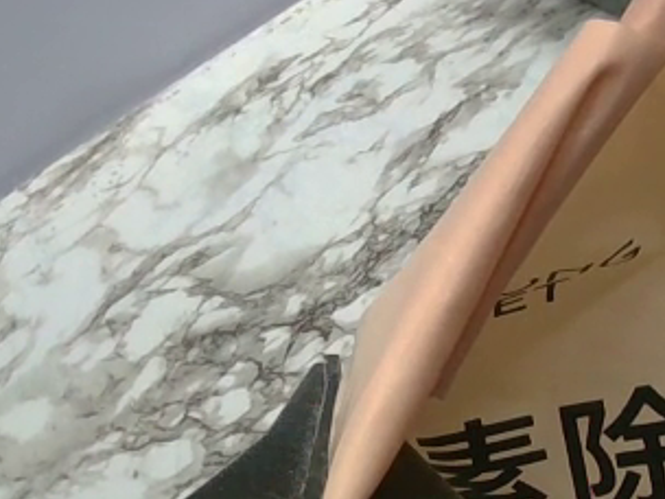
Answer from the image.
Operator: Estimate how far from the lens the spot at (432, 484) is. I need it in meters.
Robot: around 0.091 m
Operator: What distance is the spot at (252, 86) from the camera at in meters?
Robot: around 0.672 m
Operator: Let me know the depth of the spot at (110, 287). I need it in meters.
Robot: around 0.591 m
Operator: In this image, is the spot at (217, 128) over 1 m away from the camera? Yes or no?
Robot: no
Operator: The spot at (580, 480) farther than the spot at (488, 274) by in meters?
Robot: around 0.059 m
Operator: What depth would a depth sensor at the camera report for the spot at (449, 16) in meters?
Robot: around 0.616 m
